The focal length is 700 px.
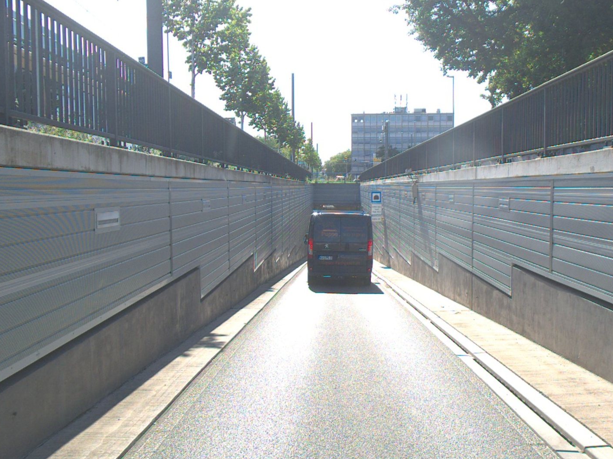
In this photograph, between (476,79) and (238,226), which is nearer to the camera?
(238,226)

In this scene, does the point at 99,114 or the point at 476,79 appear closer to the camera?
the point at 99,114

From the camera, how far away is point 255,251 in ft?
61.2

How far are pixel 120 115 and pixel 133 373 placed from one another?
2575 mm

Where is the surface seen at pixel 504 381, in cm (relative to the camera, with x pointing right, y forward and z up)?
(213, 744, -157)

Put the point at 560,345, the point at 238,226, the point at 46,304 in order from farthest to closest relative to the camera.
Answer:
the point at 238,226 > the point at 560,345 > the point at 46,304

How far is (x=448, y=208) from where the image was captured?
55.2ft

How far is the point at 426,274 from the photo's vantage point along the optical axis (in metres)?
20.9

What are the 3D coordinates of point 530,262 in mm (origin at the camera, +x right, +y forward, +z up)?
(3222, 9900, -451)

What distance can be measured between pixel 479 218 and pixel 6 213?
405 inches

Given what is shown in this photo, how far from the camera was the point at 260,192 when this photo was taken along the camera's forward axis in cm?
1978

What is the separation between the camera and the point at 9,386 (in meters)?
4.48

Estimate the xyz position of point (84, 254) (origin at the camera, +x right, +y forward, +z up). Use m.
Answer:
(-1.80, 5.81, -0.19)

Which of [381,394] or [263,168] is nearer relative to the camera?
[381,394]

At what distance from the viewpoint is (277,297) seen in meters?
17.4

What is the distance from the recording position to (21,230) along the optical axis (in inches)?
181

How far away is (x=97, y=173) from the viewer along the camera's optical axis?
6309 mm

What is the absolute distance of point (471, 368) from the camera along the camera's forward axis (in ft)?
26.7

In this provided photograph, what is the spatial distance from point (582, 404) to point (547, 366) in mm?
1790

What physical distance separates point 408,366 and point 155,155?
14.2ft

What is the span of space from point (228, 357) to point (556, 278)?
4223 mm

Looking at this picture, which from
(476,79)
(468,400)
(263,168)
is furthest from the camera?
(476,79)

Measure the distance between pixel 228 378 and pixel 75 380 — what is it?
7.10 ft
